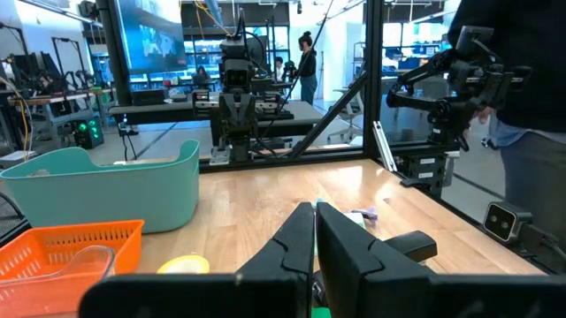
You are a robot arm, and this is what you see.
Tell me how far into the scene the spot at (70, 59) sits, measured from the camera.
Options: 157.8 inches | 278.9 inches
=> 157.8 inches
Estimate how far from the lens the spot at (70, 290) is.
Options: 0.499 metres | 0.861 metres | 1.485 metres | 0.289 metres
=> 0.289 metres
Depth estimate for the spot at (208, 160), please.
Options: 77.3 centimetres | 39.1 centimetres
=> 77.3 centimetres
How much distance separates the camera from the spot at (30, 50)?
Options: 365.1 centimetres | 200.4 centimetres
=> 365.1 centimetres
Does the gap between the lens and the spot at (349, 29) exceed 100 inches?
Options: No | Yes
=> Yes
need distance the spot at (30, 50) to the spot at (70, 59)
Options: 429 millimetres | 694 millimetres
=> 429 millimetres
